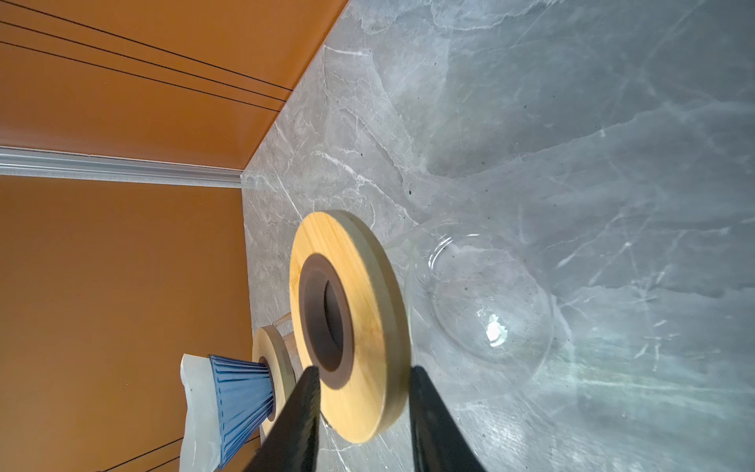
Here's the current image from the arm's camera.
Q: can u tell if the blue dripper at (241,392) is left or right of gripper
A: left
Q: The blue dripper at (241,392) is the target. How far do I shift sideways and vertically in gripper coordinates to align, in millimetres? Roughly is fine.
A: 116 to the left, 151 down
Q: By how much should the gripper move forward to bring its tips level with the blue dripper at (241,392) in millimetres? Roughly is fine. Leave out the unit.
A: 95
